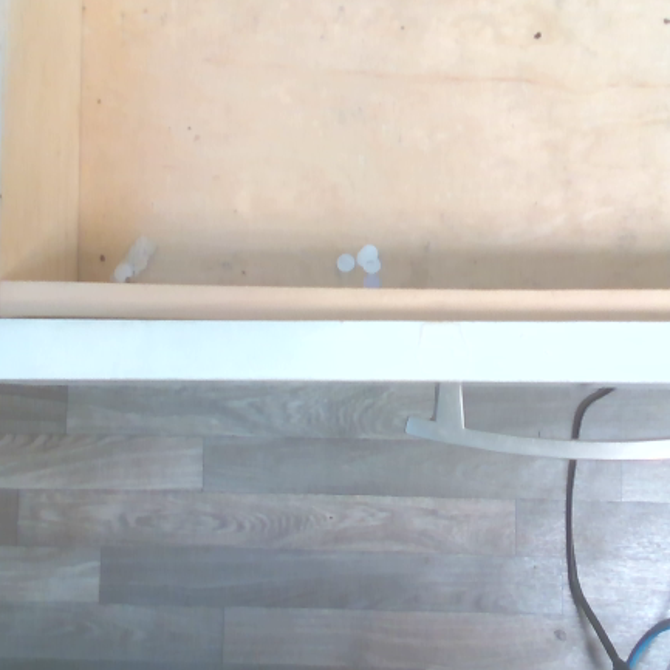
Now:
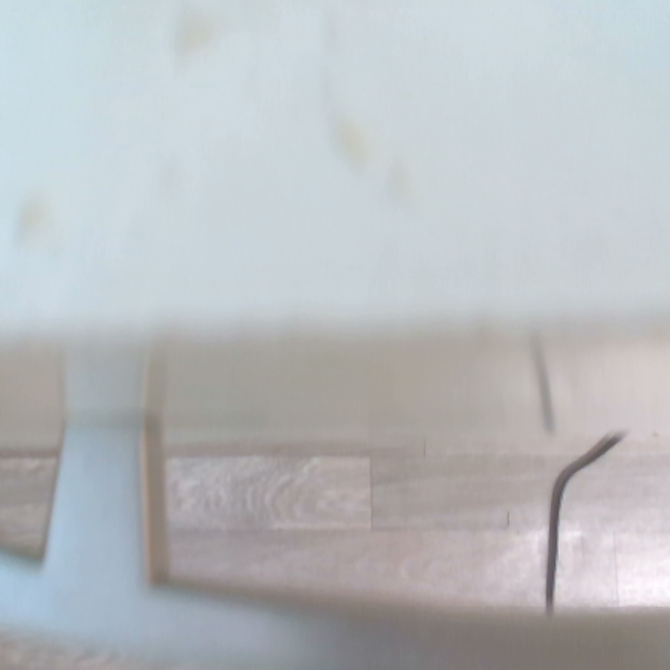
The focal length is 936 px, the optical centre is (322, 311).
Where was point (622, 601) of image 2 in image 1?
[625, 497]
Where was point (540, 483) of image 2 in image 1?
[565, 409]
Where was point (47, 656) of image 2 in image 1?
[190, 527]
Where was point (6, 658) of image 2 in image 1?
[160, 528]
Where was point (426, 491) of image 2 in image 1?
[477, 413]
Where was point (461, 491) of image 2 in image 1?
[504, 413]
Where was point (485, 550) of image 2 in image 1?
[521, 458]
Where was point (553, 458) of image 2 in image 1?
[574, 395]
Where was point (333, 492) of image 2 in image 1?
[405, 412]
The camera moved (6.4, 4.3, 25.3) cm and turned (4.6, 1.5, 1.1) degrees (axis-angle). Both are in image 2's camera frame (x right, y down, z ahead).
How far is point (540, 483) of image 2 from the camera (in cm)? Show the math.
Same point in image 1: (565, 409)
Lens distortion: small
Without the rotation = (565, 409) rotated by (-4.6, -1.5, -1.1) degrees = (544, 480)
Disparity in x = 544 - 540 = 4 px, too small to triangulate
Depth by eye ~ 85.9 cm
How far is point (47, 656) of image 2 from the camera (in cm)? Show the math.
Same point in image 1: (190, 527)
Lens distortion: small
Without the rotation = (190, 527) rotated by (-4.6, -1.5, -1.1) degrees = (167, 612)
Disparity in x = 167 - 47 = 120 px
Pixels from centre = 167 - 322 = -155 px
Depth = (focal length * move right - pixels from centre * move ahead) / disparity = (936 * 6.4 - (-155) * 25.3) / 120 = (5990.4 - (-3921.5)) / 120 = 9911.9 / 120 = 82.6 cm
